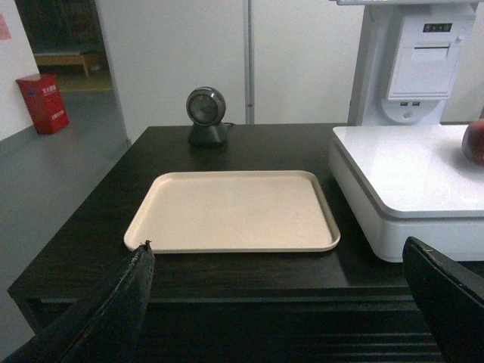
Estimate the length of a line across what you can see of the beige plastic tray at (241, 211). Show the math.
True size ≈ 30.5 cm
Endpoints: (136, 213), (329, 210)
Size in the image = √((329 − 136)² + (213 − 210)²) = 193 px
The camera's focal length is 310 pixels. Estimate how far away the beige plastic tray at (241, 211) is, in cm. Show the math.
Distance = focal length × true size ÷ size in the image = 310 × 30.5 ÷ 193 = 49.0 cm
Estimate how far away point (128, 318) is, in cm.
8.3
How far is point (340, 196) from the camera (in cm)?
53.1
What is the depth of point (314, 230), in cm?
44.6
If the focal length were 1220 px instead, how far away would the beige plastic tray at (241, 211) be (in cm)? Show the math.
Distance = focal length × true size ÷ size in the image = 1220 × 30.5 ÷ 193 = 192.8 cm
